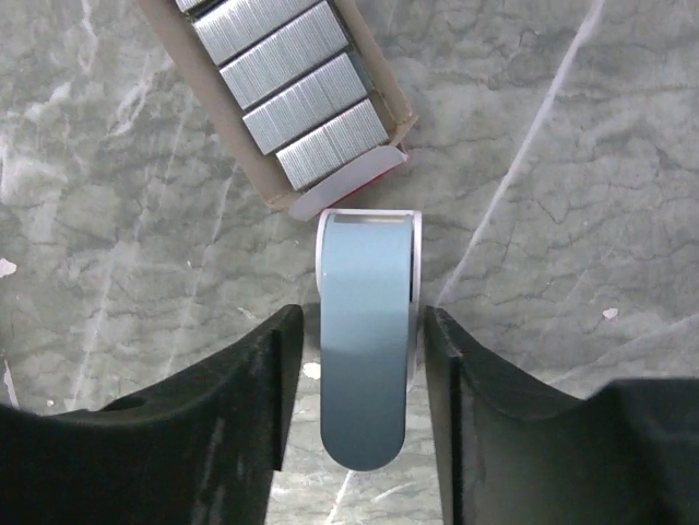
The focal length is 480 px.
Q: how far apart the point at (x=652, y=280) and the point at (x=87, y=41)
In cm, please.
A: around 18.1cm
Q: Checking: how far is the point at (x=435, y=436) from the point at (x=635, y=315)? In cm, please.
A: around 7.5cm
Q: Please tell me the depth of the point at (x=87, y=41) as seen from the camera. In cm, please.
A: around 14.1cm
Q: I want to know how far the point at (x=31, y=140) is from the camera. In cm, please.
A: around 15.4cm
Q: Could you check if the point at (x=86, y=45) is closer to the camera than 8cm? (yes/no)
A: no
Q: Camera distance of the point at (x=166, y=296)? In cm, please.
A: around 16.4cm
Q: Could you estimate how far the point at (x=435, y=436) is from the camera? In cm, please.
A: around 15.7cm
